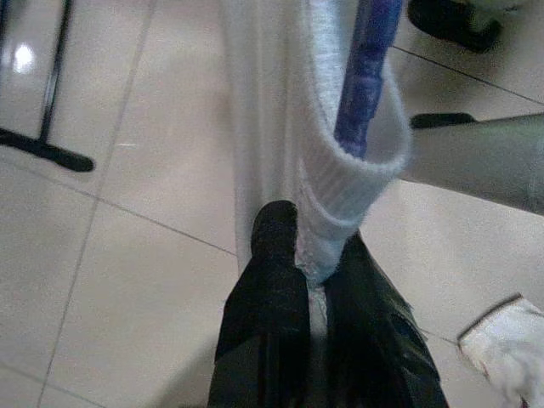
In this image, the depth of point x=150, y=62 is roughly 73 cm.
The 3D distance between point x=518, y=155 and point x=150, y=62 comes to 70 cm.
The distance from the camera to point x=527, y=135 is 27 cm.
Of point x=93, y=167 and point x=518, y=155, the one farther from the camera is point x=93, y=167.
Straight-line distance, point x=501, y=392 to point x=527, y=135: 80 cm.
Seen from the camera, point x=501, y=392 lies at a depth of 81 cm.
